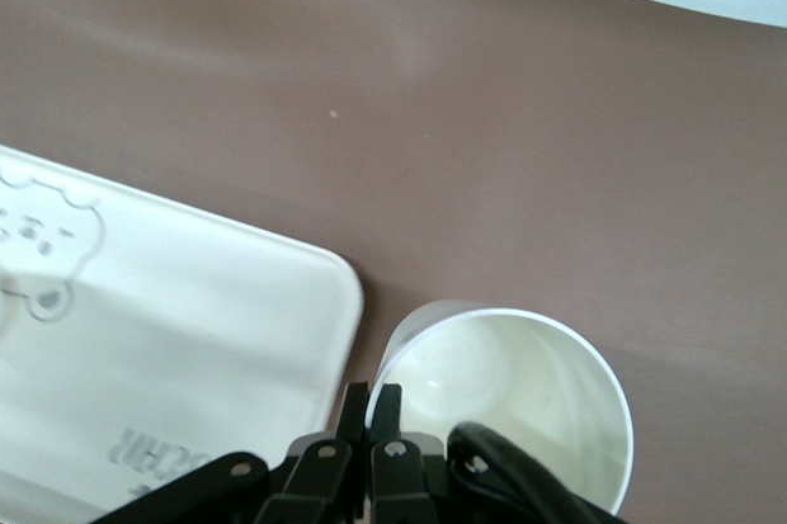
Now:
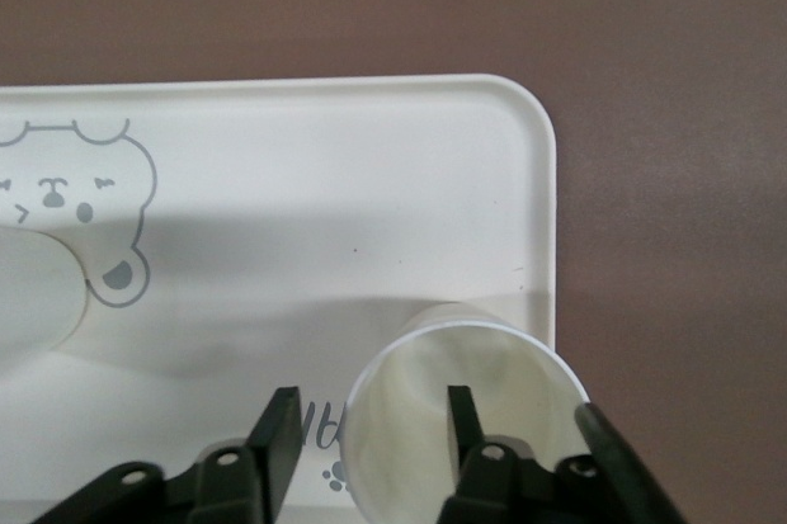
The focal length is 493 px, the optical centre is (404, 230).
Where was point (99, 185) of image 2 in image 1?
[62, 234]
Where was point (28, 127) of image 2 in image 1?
[34, 181]
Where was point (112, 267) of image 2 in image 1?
[46, 291]
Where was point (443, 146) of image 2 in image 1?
[293, 288]
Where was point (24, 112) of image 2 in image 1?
[36, 171]
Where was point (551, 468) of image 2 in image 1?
on the gripper
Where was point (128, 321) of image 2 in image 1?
[42, 334]
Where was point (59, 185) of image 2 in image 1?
[36, 225]
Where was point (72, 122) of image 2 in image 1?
[63, 188]
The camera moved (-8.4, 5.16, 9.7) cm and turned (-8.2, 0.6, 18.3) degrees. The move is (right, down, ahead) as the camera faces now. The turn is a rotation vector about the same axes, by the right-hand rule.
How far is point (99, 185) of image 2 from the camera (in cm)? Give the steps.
Same point in image 1: (62, 234)
Lens distortion: small
With the camera's turn undone = (62, 234) rotated by (8.2, -0.6, -18.3) degrees = (64, 273)
Shift in y = 273 - 185 = 88 px
Pixels from centre = 273 - 230 = 43 px
Depth = (focal length · move down - pixels from centre · move ahead) / shift = (493 · 5.16 - 43 · 9.7) / 88 = (2543.88 - 417.1) / 88 = 2126.78 / 88 = 24.2 cm
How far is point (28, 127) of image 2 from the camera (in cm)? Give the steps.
Same point in image 1: (34, 181)
Lens distortion: small
With the camera's turn undone = (34, 181) rotated by (8.2, -0.6, -18.3) degrees = (15, 232)
Shift in y = 232 - 127 = 105 px
Pixels from centre = 232 - 230 = 2 px
Depth = (focal length · move down - pixels from centre · move ahead) / shift = (493 · 5.16 - 2 · 9.7) / 105 = (2543.88 - 19.4) / 105 = 2524.48 / 105 = 24.0 cm
